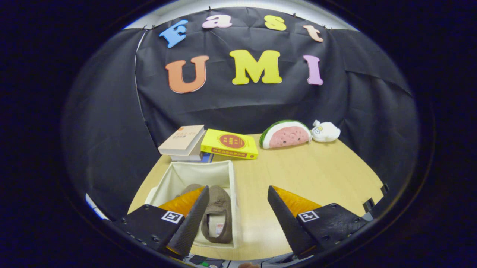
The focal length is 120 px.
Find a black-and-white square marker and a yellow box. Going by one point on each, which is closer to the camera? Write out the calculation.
Black-and-white square marker: at (171, 214), depth ~ 6.1 cm
Yellow box: at (222, 142), depth ~ 55.1 cm
Depths: 6.1 < 55.1
Closer to the camera: black-and-white square marker
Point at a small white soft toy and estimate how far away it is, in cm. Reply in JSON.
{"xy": [325, 132], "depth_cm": 59.8}
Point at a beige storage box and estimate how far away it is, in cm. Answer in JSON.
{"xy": [211, 174], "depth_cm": 31.4}
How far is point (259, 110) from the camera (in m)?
0.83
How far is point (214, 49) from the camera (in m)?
0.63
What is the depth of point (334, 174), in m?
0.39
